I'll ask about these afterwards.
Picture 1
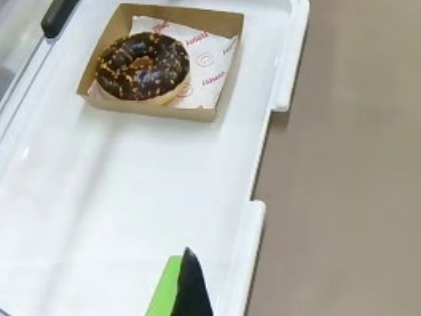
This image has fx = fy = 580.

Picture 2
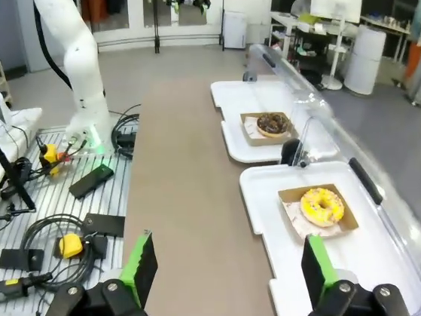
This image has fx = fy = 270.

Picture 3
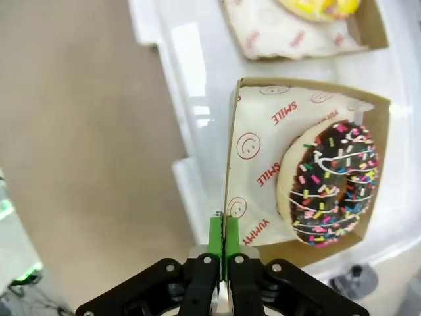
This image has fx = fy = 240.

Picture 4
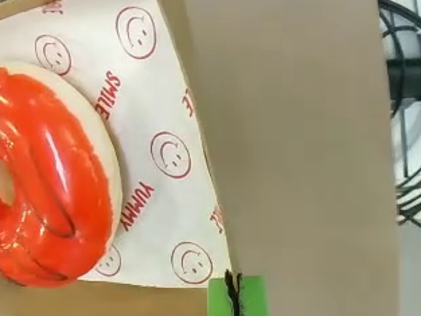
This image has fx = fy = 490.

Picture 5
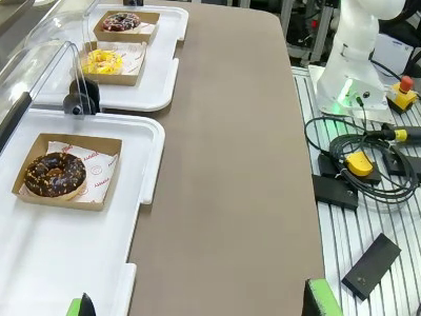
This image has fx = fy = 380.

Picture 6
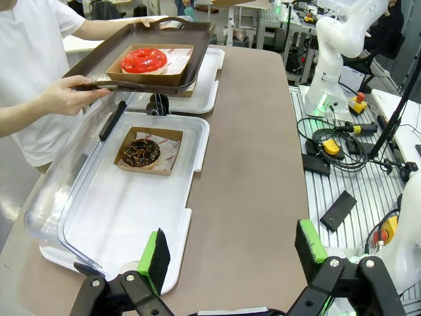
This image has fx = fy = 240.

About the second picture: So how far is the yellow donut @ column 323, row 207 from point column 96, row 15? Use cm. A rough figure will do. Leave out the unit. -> 412
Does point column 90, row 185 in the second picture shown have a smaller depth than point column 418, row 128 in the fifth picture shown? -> yep
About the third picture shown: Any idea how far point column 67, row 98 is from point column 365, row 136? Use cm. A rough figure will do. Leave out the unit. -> 27
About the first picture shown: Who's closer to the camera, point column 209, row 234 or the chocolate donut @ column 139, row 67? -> point column 209, row 234
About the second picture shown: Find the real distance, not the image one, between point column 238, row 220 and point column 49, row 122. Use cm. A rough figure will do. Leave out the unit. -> 260
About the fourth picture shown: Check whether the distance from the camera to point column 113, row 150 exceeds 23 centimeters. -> nope
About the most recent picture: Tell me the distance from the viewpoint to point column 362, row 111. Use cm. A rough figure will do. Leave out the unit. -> 96
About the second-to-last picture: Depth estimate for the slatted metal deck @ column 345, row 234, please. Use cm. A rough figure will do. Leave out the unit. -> 73
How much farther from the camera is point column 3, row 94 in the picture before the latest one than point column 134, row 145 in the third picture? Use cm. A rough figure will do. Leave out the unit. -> 18
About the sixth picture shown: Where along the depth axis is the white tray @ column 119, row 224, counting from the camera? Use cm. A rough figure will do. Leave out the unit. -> 46
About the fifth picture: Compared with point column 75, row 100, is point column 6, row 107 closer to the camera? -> yep
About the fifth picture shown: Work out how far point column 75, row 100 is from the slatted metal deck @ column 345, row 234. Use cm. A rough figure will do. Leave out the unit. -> 57
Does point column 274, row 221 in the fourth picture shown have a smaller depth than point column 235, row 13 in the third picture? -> nope
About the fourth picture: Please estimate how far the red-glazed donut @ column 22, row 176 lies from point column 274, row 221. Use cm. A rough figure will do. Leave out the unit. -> 26
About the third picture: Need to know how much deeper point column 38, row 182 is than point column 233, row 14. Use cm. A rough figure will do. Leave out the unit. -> 7
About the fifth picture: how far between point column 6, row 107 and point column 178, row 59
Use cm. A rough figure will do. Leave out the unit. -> 51
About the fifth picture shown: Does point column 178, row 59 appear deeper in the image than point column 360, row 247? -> yep
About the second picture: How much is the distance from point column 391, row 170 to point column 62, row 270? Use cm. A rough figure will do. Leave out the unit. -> 245
